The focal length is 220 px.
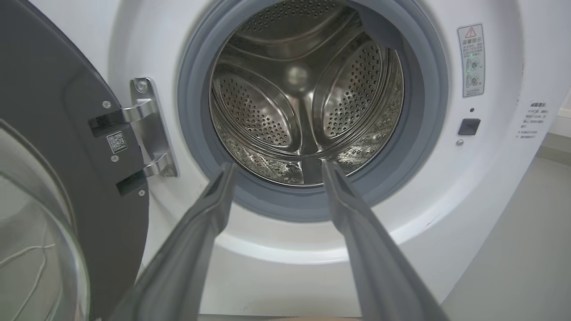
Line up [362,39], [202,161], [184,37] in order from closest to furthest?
1. [184,37]
2. [202,161]
3. [362,39]

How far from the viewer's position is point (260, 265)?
40.2 cm

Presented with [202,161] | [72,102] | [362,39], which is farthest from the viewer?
[362,39]

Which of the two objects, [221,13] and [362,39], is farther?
[362,39]

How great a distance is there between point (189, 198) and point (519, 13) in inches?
18.34

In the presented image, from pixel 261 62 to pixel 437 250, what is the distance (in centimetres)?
57.8

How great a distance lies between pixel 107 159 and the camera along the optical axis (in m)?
0.231

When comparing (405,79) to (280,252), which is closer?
(405,79)

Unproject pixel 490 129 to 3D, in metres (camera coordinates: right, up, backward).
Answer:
(0.268, 0.034, -0.275)

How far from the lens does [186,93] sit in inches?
10.79

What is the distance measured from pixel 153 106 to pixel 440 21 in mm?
345

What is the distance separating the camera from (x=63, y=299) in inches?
7.68

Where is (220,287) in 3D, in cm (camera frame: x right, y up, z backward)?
(-12.9, -26.9, -44.4)

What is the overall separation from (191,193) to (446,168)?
0.386m

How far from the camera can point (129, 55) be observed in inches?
9.95

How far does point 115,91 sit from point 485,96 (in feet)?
1.480

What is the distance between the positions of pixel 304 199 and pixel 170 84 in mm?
273

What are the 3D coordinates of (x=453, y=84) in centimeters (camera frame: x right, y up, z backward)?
(20.2, 8.5, -25.7)

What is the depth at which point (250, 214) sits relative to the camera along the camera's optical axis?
0.371 m

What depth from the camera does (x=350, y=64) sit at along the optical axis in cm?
61.8

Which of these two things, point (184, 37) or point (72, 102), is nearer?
point (72, 102)

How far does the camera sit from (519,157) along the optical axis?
10.94 inches

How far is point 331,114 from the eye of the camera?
68.1 cm
